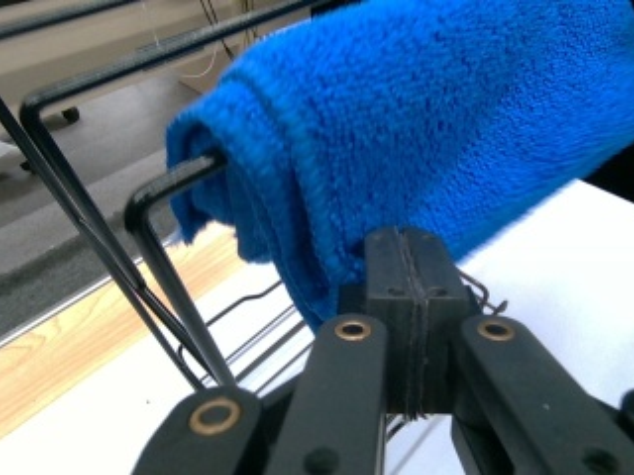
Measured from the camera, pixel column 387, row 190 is twelve centimetres away.
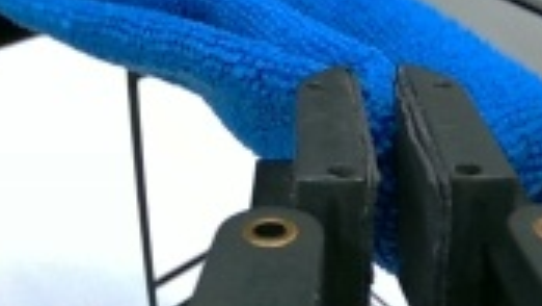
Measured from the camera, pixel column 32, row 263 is forty-five centimetres away.
